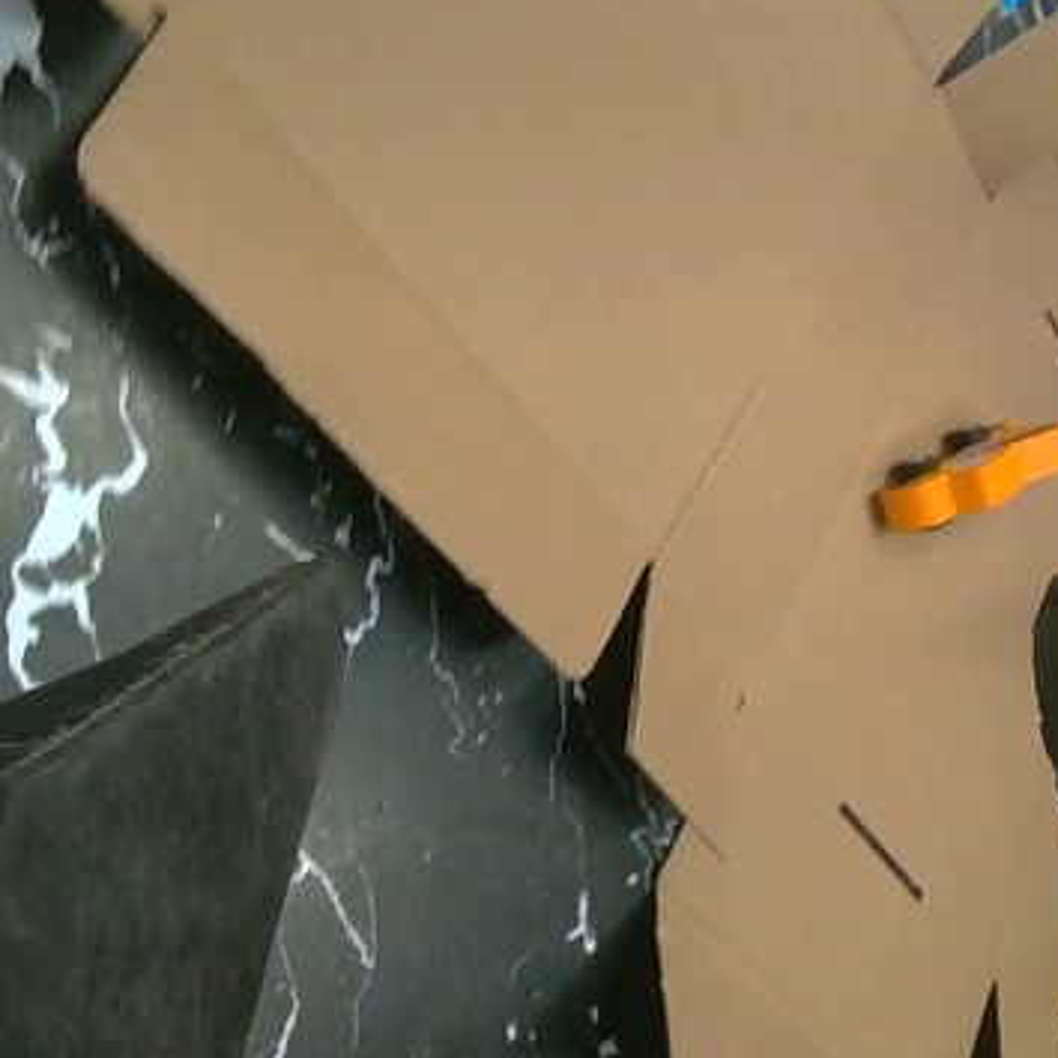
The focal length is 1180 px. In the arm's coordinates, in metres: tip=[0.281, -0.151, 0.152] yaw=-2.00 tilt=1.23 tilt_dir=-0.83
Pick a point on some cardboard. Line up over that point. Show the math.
Cardboard: pixel (533, 115)
Where the gripper would land: (193, 622)
Gap right in the picture ≈ 0.081 m
Gap up in the picture ≈ 0.140 m
Picture right, in the arm's axes = (cos(yaw), sin(yaw)) = (cos(-2.00), sin(-2.00)) = (-0.416, -0.909)
Picture up, in the arm's axes = (-sin(yaw), cos(yaw)) = (0.909, -0.416)
Move = gap right × picture right + gap up × picture up = 0.081 × (-0.416, -0.909) + 0.140 × (0.909, -0.416) = (0.094, -0.132) m
Target = tip + move = (0.281, -0.151) + (0.094, -0.132) = (0.375, -0.283) m
Distance to move = √(0.094² + (-0.132)²) = 0.162 m
Lined up to begin with (within 0.02 m)? 0.162 ≥ 0.02, so no
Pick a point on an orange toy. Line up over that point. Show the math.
Orange toy: pixel (987, 464)
Where the gripper would land: (193, 622)
Gap right in the picture ≈ 0.255 m
Gap up in the picture ≈ 0.061 m
Picture right, in the arm's axes = (cos(yaw), sin(yaw)) = (cos(-2.00), sin(-2.00)) = (-0.416, -0.909)
Picture up, in the arm's axes = (-sin(yaw), cos(yaw)) = (0.909, -0.416)
Move = gap right × picture right + gap up × picture up = 0.255 × (-0.416, -0.909) + 0.061 × (0.909, -0.416) = (-0.051, -0.257) m
Target = tip + move = (0.281, -0.151) + (-0.051, -0.257) = (0.230, -0.408) m
Distance to move = √((-0.051)² + (-0.257)²) = 0.262 m
Lined up to begin with (within 0.02 m)? 0.262 ≥ 0.02, so no
